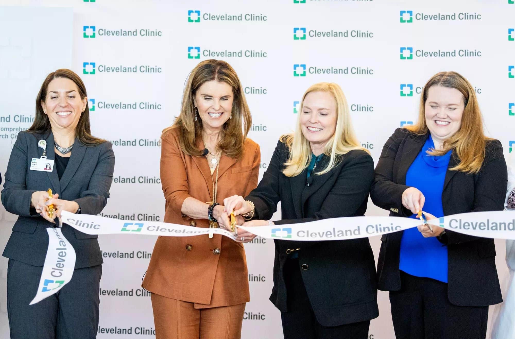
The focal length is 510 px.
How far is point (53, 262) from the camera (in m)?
2.61
